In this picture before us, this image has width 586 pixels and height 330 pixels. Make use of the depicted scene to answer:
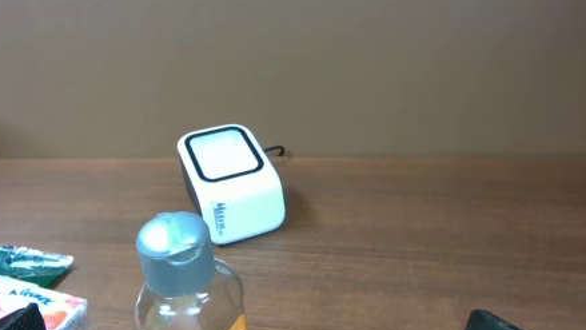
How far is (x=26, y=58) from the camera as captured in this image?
0.619 m

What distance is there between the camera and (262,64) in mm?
589

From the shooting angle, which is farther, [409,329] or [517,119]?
[517,119]

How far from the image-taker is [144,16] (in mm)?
575

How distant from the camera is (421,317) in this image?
0.349 m

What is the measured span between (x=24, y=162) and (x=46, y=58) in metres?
0.187

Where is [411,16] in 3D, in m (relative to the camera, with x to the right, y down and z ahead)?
(0.143, -0.180, 0.543)

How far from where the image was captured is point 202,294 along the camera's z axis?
0.596 ft

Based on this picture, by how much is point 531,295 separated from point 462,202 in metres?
0.152

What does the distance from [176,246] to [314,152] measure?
479mm

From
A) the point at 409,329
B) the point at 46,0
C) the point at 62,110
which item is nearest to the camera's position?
the point at 409,329

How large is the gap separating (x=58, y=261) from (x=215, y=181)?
0.181 metres

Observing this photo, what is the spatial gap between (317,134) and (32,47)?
0.440 m

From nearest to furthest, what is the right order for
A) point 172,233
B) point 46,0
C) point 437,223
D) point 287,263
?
point 172,233, point 287,263, point 437,223, point 46,0

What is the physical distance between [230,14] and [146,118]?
0.206 metres

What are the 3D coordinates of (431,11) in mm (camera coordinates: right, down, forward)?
(165, -185, 539)

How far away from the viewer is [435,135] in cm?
60.9

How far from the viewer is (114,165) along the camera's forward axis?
656mm

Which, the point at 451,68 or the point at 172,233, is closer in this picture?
the point at 172,233

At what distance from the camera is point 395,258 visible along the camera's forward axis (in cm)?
41.7

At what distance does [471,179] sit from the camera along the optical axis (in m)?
0.552

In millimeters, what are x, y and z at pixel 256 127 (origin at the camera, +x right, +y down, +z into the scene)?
(-54, -54, 631)
